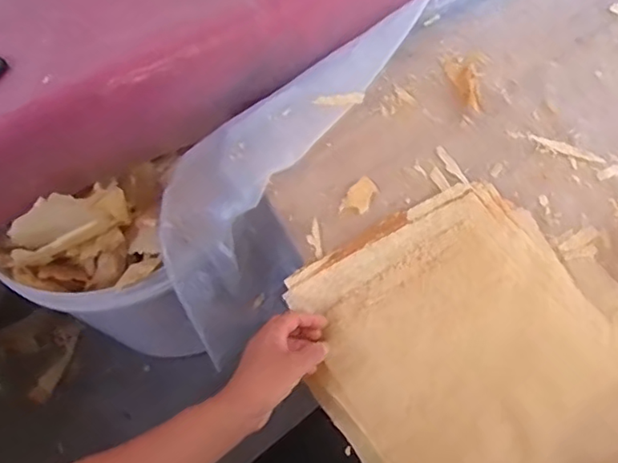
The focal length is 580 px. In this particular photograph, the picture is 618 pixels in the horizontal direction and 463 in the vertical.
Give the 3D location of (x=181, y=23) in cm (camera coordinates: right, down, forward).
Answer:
(-16.3, -26.8, 75.8)

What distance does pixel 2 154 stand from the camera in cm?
73.9

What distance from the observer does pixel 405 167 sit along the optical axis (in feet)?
2.43

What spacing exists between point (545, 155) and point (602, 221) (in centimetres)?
11.4

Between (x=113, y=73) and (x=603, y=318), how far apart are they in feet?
2.11

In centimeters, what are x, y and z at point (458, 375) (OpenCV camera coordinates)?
(15.9, 15.3, 60.1)

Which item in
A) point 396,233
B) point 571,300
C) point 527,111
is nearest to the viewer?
point 571,300

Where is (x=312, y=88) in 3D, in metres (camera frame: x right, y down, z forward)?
(0.006, -0.195, 0.790)

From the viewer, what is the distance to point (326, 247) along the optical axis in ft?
2.36

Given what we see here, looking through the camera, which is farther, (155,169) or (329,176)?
(155,169)

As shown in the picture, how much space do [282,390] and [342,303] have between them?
14.4 cm

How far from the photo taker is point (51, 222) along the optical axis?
0.84 metres

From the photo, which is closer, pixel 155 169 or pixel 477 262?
pixel 477 262

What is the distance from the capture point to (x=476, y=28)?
855mm

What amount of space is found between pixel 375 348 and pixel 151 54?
457 mm

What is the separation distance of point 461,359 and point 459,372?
0.045 ft

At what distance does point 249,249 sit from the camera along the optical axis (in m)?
0.79

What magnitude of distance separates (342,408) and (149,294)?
0.38 metres

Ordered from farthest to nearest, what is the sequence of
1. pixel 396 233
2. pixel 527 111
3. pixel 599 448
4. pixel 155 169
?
pixel 155 169 → pixel 527 111 → pixel 396 233 → pixel 599 448

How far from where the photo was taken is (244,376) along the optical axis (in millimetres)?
548

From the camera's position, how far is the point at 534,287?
633 mm

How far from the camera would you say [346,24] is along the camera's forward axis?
0.81m

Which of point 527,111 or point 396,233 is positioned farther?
point 527,111
